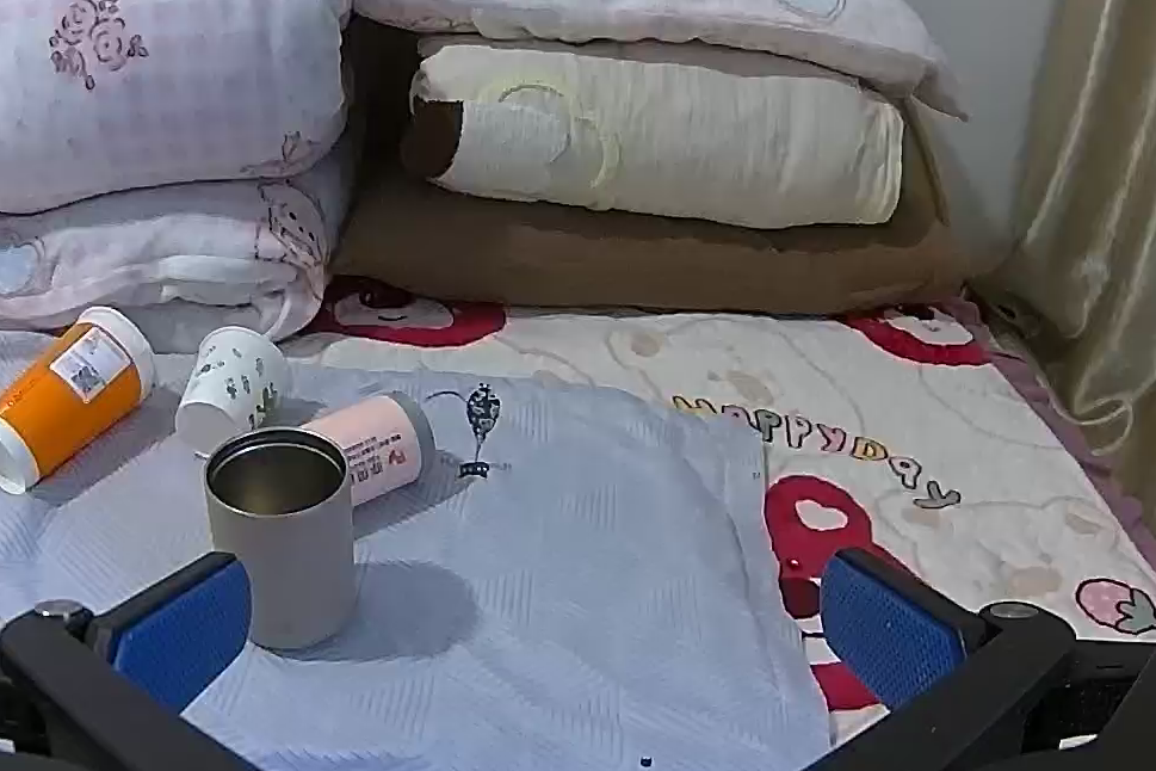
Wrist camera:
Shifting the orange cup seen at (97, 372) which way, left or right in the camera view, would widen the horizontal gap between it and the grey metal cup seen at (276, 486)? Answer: left
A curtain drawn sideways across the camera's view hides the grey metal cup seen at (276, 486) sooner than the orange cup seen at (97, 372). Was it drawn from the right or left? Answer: right
